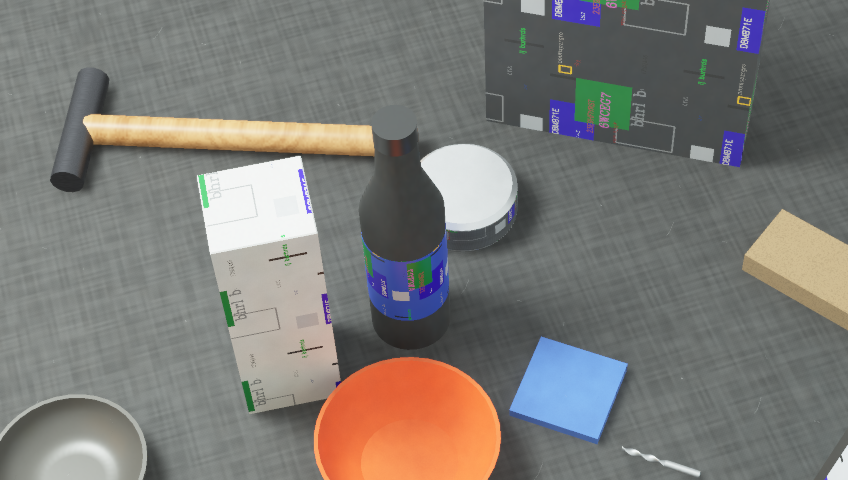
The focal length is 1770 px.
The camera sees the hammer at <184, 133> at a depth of 1.43 metres.
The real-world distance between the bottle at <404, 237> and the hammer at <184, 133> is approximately 0.29 metres.
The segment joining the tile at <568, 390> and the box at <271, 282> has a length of 0.25 metres.
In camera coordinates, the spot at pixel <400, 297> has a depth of 1.27 metres.
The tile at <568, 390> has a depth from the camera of 1.29 metres.
